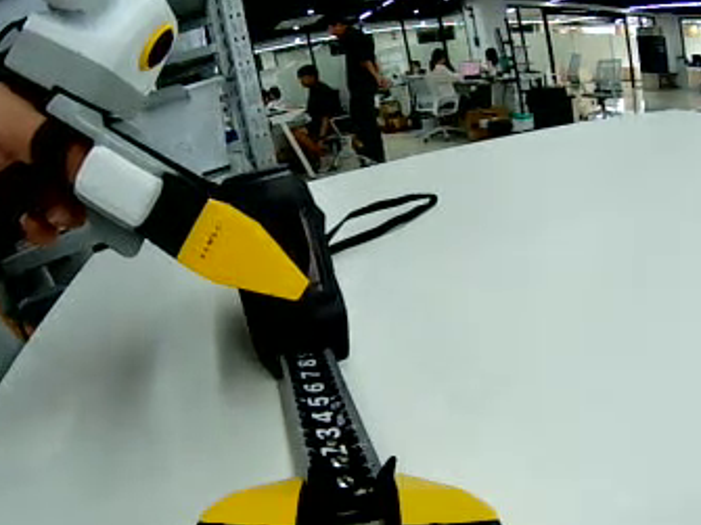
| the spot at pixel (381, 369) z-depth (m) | 0.183 |
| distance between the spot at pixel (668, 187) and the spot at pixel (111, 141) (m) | 0.413 |
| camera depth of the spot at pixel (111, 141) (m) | 0.151 |
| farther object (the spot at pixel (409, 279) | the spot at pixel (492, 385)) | spot at pixel (409, 279) |
